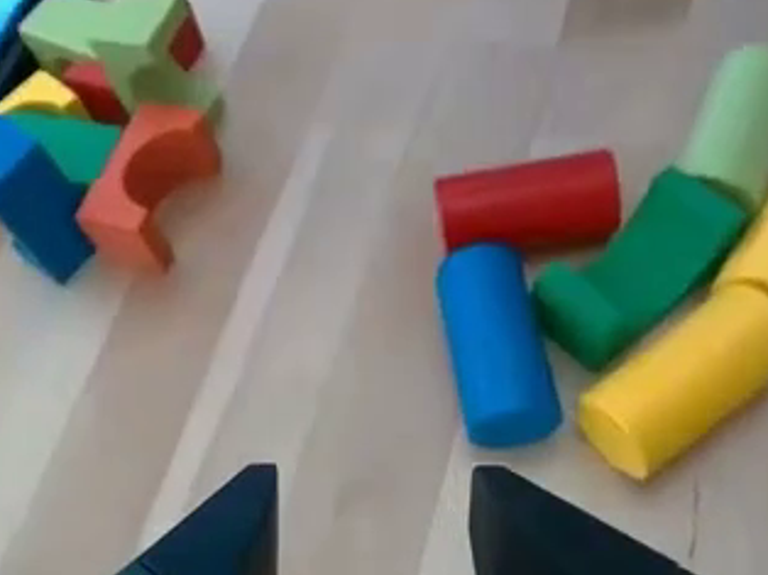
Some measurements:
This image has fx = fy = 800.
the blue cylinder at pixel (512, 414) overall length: 65 mm
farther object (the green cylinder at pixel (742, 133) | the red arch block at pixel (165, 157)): the red arch block
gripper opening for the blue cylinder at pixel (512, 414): 28 mm
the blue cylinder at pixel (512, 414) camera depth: 233 mm
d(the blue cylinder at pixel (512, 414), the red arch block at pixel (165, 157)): 177 mm
